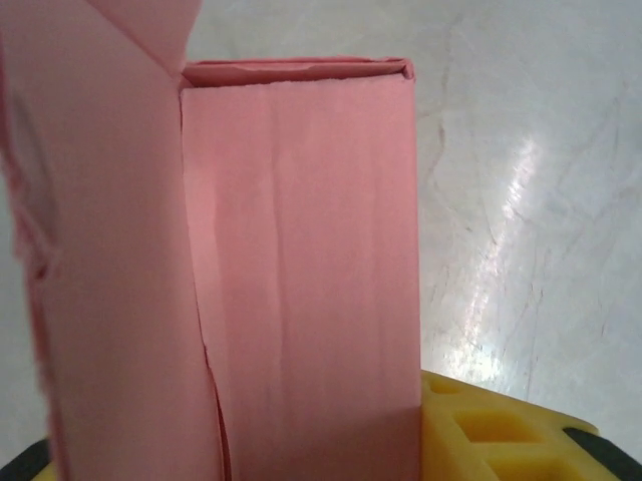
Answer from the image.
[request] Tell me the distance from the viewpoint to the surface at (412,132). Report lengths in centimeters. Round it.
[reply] Looking through the camera, the surface at (412,132) is about 6 centimeters away.
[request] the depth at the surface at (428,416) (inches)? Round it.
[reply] From the lens, the surface at (428,416) is about 3 inches away.
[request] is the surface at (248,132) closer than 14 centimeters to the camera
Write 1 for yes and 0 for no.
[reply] 1
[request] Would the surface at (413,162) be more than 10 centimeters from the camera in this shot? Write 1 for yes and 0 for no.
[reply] 0
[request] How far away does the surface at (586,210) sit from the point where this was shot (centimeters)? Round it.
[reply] From the lens, the surface at (586,210) is about 18 centimeters away.
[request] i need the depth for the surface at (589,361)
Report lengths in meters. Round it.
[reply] The surface at (589,361) lies at roughly 0.19 meters from the camera.
